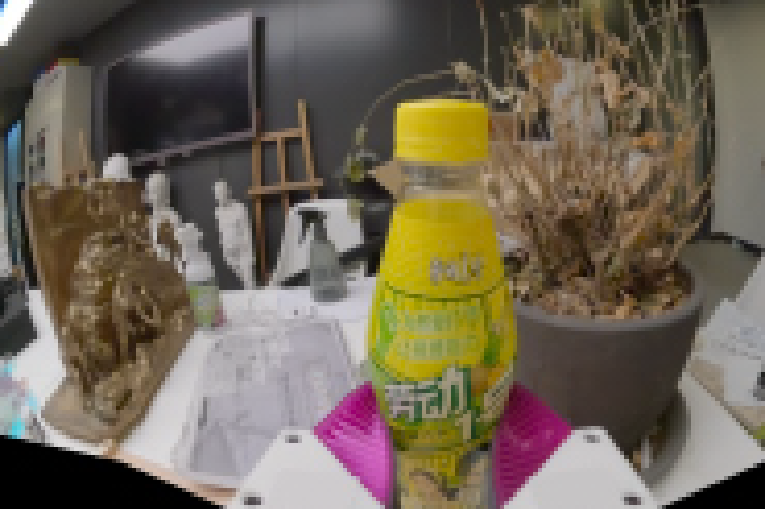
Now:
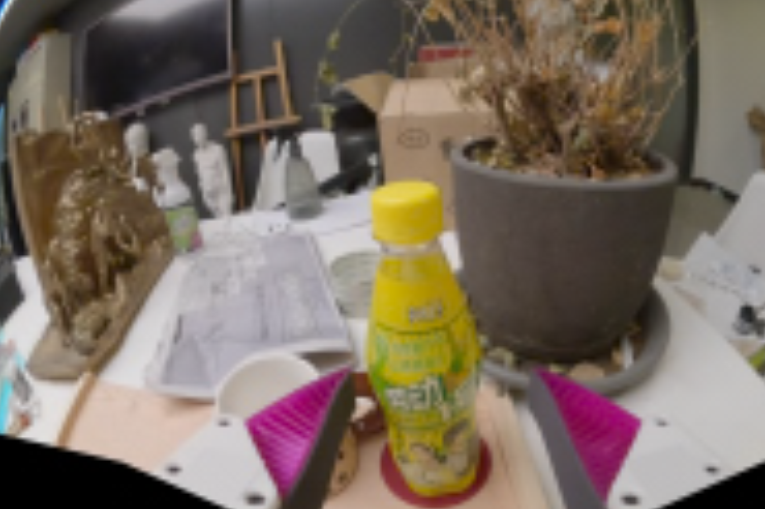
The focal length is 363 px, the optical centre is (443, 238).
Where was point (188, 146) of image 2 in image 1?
[209, 203]
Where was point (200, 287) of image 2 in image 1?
[225, 370]
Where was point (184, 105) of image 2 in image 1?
[206, 159]
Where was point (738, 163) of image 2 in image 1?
[755, 214]
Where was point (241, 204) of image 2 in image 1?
[262, 266]
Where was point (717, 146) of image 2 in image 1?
[735, 199]
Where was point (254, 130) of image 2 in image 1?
[277, 191]
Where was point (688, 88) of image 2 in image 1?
[705, 142]
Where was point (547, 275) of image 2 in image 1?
[576, 404]
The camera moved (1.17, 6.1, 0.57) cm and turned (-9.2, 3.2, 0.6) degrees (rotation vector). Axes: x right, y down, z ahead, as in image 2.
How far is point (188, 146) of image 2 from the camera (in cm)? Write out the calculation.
Same point in image 1: (209, 203)
Lens distortion: too large to triangulate
Depth ≈ 198.3 cm
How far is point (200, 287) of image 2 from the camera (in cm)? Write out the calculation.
Same point in image 1: (225, 370)
Lens distortion: too large to triangulate
Depth ≈ 49.0 cm
